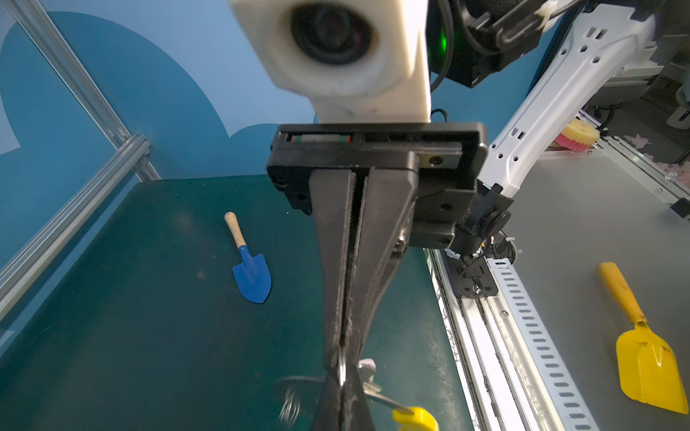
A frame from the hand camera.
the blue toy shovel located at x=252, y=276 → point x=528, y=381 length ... 44.7 centimeters.
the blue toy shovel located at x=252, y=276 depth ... 43.8 centimeters.
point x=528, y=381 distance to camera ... 33.0 centimeters.
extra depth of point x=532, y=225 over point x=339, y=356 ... 40.1 centimeters.
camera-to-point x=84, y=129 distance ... 53.1 centimeters.
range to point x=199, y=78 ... 51.7 centimeters.
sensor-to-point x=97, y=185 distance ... 50.4 centimeters.
